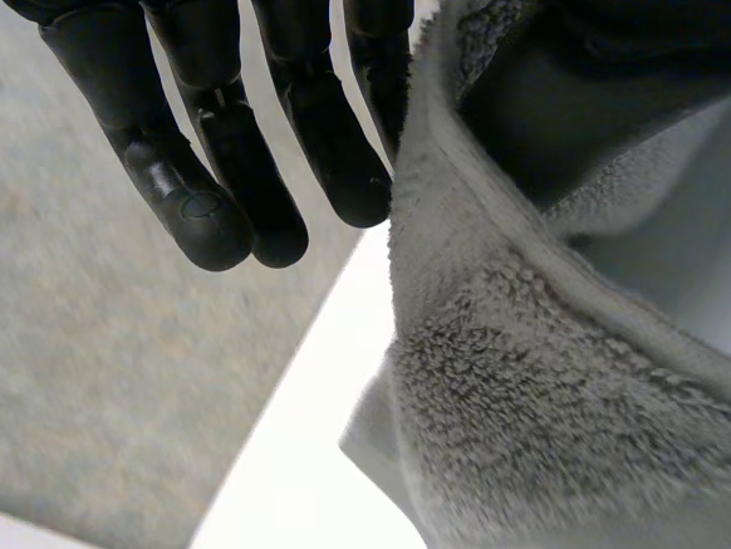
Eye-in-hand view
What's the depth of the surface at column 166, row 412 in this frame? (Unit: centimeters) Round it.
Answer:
64
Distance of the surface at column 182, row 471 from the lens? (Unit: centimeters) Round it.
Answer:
65
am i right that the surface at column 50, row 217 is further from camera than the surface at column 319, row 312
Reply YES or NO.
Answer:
NO.
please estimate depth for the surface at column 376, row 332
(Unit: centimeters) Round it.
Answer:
54
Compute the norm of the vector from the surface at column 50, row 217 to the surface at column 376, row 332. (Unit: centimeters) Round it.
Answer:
42
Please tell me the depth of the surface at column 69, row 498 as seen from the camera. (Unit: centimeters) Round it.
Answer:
60
